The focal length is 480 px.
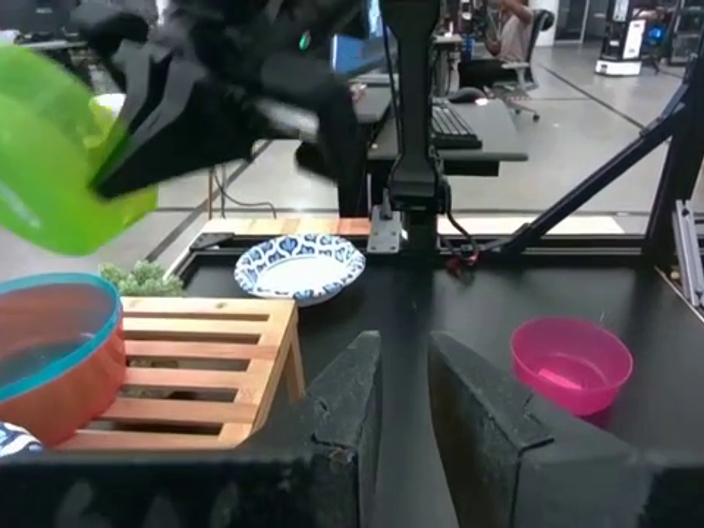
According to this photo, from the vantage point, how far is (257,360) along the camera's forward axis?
0.313m

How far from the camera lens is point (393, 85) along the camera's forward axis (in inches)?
25.15

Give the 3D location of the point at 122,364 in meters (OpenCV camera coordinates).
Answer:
(-0.140, 0.062, 0.292)

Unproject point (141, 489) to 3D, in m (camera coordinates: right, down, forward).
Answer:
(-0.016, 0.017, 0.036)

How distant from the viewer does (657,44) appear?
5.204 m

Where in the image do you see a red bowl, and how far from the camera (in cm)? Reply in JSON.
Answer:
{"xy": [0, 352], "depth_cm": 29.8}

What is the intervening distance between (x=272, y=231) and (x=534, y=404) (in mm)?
811

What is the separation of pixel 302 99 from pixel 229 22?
6.6cm

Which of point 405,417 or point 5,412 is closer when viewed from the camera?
point 5,412

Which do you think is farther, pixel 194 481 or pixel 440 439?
pixel 440 439

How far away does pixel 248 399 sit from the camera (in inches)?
11.11

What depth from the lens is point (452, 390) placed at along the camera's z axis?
3.26 inches

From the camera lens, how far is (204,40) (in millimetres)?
244

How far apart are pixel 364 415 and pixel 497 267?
0.694m

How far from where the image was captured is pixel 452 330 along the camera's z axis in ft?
1.955

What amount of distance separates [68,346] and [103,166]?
0.139 metres

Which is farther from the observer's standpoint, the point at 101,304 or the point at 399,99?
the point at 399,99

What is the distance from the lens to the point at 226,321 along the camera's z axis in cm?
35.2
